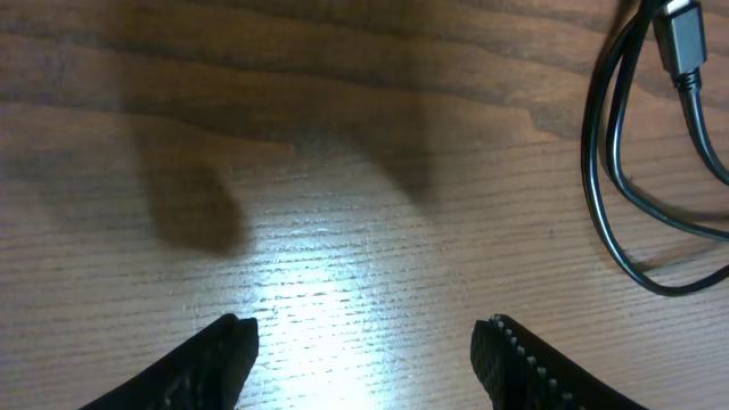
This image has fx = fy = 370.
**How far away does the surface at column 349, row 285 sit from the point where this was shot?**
12.7 centimetres

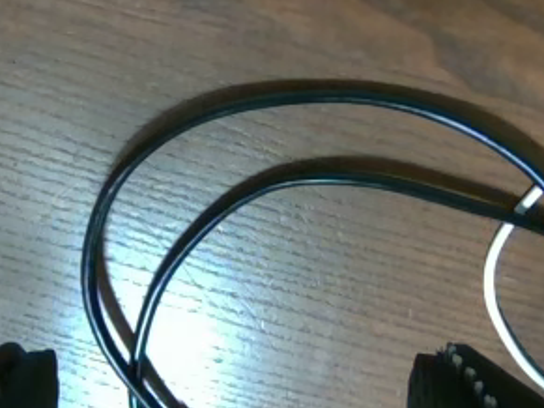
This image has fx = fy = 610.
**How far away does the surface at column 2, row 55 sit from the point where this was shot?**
16.4 centimetres

